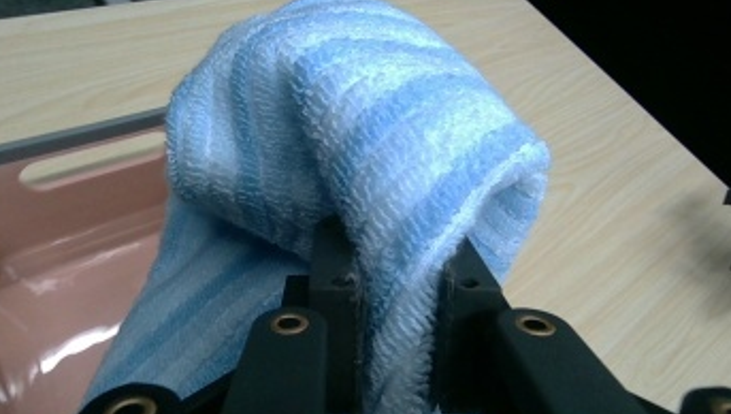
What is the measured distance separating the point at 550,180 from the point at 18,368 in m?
0.469

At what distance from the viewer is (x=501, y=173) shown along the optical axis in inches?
3.59

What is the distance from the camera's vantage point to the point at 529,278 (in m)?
0.403

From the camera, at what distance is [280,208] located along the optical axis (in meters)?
0.104

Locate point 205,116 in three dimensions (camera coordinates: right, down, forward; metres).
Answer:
(-0.038, -0.022, 0.110)

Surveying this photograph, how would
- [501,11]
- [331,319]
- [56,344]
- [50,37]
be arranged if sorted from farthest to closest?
1. [501,11]
2. [50,37]
3. [56,344]
4. [331,319]

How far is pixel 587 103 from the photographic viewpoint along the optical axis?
0.587 metres

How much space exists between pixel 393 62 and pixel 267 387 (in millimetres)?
72

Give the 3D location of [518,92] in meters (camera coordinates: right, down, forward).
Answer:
(0.180, -0.134, 0.557)

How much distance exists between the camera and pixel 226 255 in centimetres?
12.3

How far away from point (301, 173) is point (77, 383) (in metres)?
0.241

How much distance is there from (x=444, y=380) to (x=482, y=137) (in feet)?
0.155

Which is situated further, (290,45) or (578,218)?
(578,218)

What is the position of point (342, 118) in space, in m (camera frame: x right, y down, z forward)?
(-0.005, -0.017, 0.092)

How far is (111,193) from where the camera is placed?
0.951 feet

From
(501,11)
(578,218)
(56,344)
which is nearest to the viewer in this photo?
(56,344)

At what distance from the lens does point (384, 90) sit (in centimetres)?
9.5

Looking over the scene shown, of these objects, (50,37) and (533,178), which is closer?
(533,178)

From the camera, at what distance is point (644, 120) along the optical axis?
1.979 feet

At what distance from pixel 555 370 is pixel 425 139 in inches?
1.84

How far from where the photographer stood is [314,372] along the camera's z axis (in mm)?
60

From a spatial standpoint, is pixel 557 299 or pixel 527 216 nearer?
pixel 527 216

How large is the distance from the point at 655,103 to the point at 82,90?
0.802 metres
